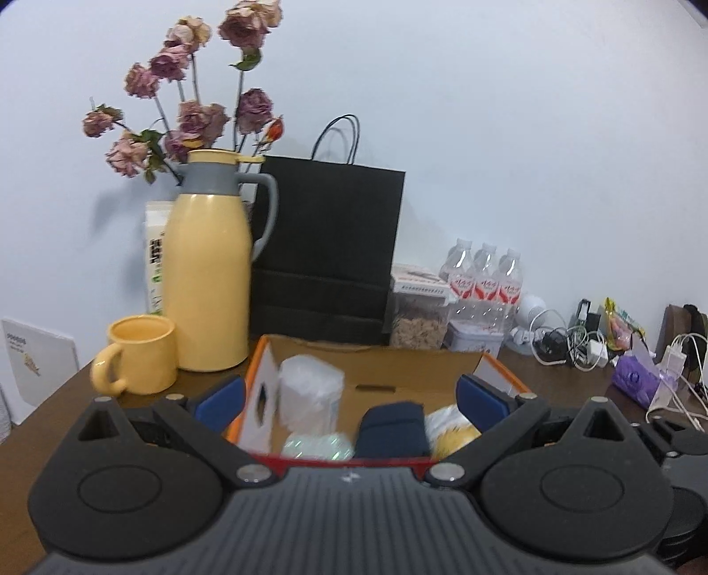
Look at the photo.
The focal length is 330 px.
I'd like the distance from the camera to the yellow thermos @ <208, 274>. I need it in m. Answer: approx. 0.409 metres
how far between the yellow mug @ <140, 361> and the white plastic container @ <312, 394>
I need it in m. Answer: approx. 0.223 metres
Work out how far the yellow mug @ <140, 361> is from the camera's viewpoint. I need it in m. Answer: approx. 0.339 metres
Tell me which of the white plastic container @ <312, 394> and the black paper bag @ <328, 252> is more distant from the lens. Answer: the black paper bag
Depth estimate for the open cardboard box @ <390, 367>, please. I need it in m. Answer: approx. 0.461 metres
Is the spot at pixel <444, 304> out past 0.25 metres from the camera? Return a boolean. Answer: true
Depth check: is the spot at pixel <387, 398> in front of the dark blue pouch @ <390, 431> from the camera's point of view? Return a boolean. Answer: false
Estimate the distance from the camera to the spot at pixel <520, 279>. I need it in m. Answer: approx. 0.676 metres
